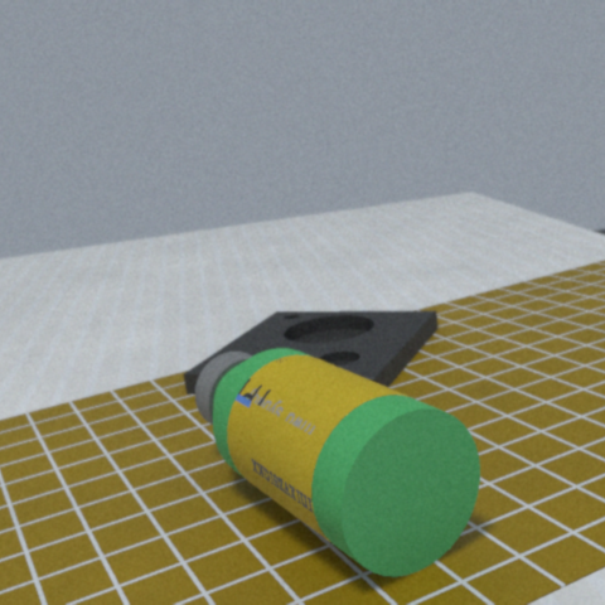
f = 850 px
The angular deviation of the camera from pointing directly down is 76°.
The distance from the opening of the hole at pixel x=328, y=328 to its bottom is 0.8 centimetres.
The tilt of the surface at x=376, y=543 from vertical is 0°.
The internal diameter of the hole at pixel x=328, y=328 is 4.7 centimetres.
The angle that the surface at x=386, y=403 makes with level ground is 1°.
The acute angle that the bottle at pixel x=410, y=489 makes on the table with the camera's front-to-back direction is 28°.
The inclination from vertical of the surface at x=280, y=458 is 17°.
